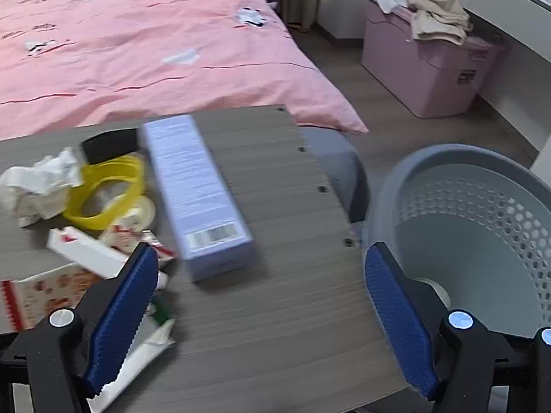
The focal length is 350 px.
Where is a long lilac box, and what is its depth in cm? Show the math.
Pixel: (192, 196)
Edge pixels: (164, 205), (225, 184)
Apparent size = sqrt((225 - 164)^2 + (205 - 184)^2) = 65 px
Real size: about 4.6 cm
Depth = focal length * real size / apparent size = 350 * 4.6 / 65 = 24.8 cm
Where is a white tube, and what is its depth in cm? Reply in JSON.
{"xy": [142, 352], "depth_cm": 16.8}
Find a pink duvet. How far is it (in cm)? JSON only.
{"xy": [80, 51], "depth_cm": 67.4}
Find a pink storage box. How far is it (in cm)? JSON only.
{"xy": [427, 67], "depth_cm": 136.7}
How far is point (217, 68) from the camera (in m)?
0.614
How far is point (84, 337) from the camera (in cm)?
6.8
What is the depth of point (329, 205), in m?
0.282
